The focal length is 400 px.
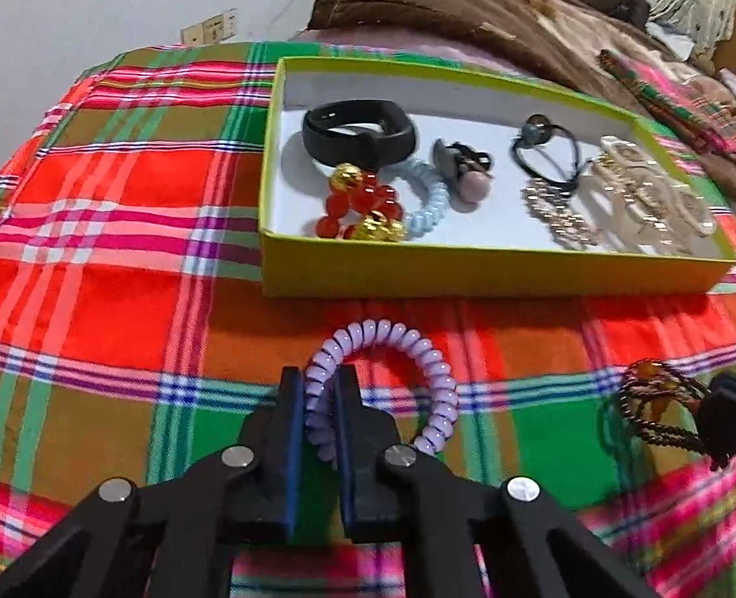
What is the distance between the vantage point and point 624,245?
0.639 feet

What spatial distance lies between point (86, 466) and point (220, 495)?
70mm

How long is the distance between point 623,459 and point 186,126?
27.4cm

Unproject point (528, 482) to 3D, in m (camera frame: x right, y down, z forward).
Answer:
(0.034, 0.038, 0.073)

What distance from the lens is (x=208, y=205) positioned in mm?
166

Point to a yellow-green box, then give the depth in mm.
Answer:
(492, 273), 143 mm

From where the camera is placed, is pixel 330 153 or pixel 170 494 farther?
pixel 330 153

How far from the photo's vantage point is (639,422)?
0.433ft

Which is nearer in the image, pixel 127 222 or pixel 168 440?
pixel 168 440

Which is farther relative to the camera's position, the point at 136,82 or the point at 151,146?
the point at 136,82

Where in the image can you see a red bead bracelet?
(358, 211)

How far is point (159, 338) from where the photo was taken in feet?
0.42

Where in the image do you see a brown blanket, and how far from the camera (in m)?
[518,3], 0.501 m

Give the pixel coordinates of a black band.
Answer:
(358, 140)

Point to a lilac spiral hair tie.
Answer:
(420,380)

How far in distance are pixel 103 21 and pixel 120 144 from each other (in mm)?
735

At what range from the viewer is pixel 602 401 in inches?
5.53

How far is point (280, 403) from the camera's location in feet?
0.33

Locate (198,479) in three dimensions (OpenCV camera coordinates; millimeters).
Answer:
(-33, 37, 70)

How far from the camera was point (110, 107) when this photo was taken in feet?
0.67

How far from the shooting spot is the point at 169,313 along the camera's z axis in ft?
0.44

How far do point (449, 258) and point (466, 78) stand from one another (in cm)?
16.1
